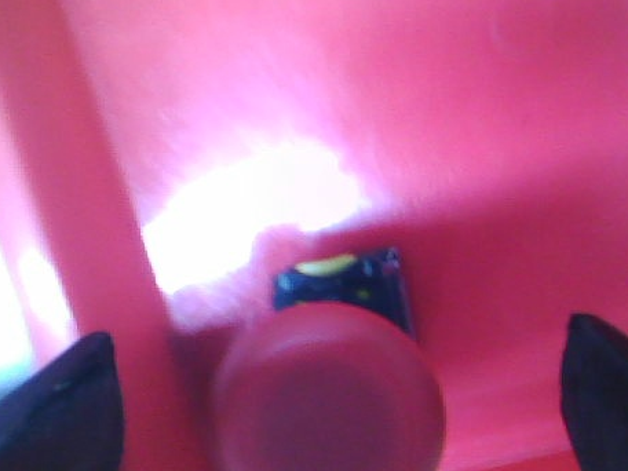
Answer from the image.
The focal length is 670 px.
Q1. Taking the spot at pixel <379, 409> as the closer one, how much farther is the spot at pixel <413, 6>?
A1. 5.6 centimetres

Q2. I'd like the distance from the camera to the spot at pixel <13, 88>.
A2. 15.3 centimetres

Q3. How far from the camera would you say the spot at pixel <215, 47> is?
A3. 15.9 centimetres

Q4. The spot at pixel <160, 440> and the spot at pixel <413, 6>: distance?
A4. 11.5 centimetres

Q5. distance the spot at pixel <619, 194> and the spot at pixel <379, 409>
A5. 9.3 centimetres

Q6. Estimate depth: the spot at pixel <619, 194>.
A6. 15.6 centimetres

